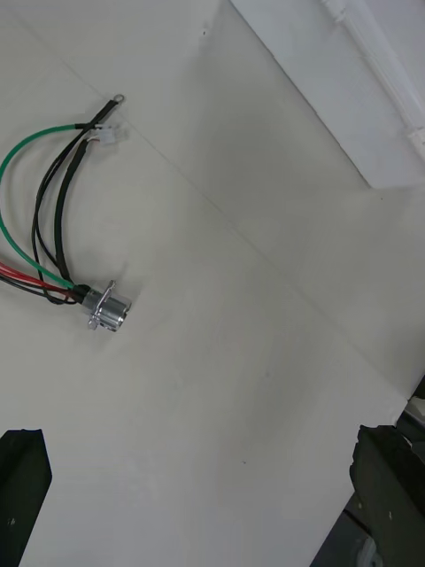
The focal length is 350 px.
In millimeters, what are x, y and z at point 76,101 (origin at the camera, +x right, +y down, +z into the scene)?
(-96, -131, 249)

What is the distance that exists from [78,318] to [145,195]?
110 millimetres

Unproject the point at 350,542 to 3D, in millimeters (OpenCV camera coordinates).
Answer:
(172, 319, 419)

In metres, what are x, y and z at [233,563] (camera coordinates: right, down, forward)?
(0.025, 0.290, 0.354)

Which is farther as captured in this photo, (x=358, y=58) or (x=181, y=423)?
(x=181, y=423)

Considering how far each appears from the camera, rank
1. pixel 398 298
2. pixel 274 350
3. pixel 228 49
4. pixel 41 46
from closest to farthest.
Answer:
pixel 41 46
pixel 228 49
pixel 274 350
pixel 398 298

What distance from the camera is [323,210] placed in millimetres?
344

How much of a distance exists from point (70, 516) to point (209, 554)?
0.491ft

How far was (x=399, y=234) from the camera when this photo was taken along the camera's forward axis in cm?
38.8

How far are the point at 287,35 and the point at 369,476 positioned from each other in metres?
0.326

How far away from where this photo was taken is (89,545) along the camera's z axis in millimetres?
292

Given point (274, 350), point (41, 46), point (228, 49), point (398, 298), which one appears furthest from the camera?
point (398, 298)

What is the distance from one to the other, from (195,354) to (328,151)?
0.764 feet

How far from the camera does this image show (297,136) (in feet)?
1.058

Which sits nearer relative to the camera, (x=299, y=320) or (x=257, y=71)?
(x=257, y=71)

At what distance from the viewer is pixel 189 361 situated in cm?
30.7

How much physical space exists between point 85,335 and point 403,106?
309 mm

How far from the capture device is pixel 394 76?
25.7cm

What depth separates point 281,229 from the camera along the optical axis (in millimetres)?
328

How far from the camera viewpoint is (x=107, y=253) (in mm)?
270

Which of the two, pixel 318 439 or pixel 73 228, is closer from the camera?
pixel 73 228

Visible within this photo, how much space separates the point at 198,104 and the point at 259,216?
4.22 inches

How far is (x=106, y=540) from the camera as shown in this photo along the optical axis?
0.298m
